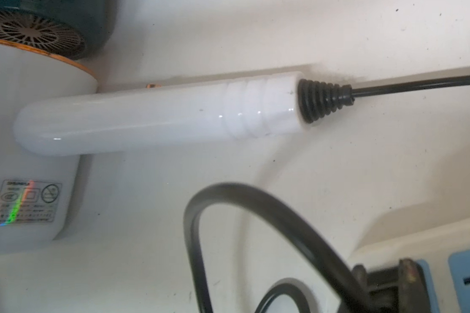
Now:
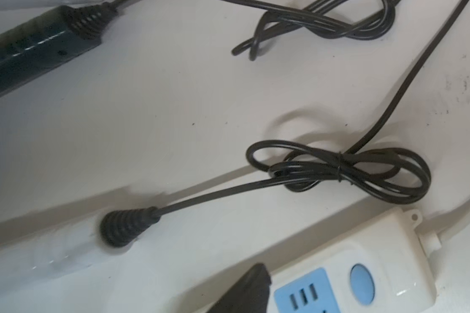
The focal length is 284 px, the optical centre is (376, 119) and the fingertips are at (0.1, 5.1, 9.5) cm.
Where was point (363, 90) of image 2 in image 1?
out of view
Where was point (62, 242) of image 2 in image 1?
[257, 93]
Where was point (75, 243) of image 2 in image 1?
[272, 98]
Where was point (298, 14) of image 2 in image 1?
out of view
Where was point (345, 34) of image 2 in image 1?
out of view
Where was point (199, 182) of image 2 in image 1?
[399, 75]
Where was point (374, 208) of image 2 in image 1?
out of view
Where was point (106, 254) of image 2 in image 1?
[298, 122]
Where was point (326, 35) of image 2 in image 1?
out of view
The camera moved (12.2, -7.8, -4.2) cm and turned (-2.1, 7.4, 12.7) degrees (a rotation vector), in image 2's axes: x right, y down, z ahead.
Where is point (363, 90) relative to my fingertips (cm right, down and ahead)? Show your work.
Same point in image 1: out of view, so can't triangulate
Depth by eye ≈ 21.7 cm
Right of the camera = (x − centre x) × depth ÷ focal length = (363 − 376) × 21.7 ÷ 284 = -1.0 cm
Down from the camera = (y − centre y) × depth ÷ focal length = (90 − 119) × 21.7 ÷ 284 = -2.2 cm
Offset = (right, down, depth) − fingertips = (-1.0, -2.2, 21.7) − (0.1, 5.1, 9.5) = (-1.1, -7.3, 12.2) cm
Is that point where the fingertips would close? no
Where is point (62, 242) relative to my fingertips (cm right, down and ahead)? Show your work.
Same point in image 1: (257, 93)
Lens distortion: small
Corrected for the turn = (257, 93) rotated by (2.1, -7.4, -12.7) degrees = (207, 113)
Shift in x = 207 − 62 = 145 px
Pixels from centre = 207 − 376 = -169 px
Depth = (focal length × move right − pixels from centre × move ahead) ÷ shift = (284 × 12.2 − (-169) × (-4.2)) ÷ 145 = (3464.8 − 709.8) ÷ 145 = 2755 ÷ 145 = 19.0 cm
Right of the camera ≈ -21.1 cm
Down from the camera ≈ 7.6 cm
Offset = (right, down, depth) − fingertips = (-21.1, 7.6, 19.0) − (0.1, 5.1, 9.5) = (-21.2, 2.5, 9.5) cm
Is that point where the fingertips would close? no
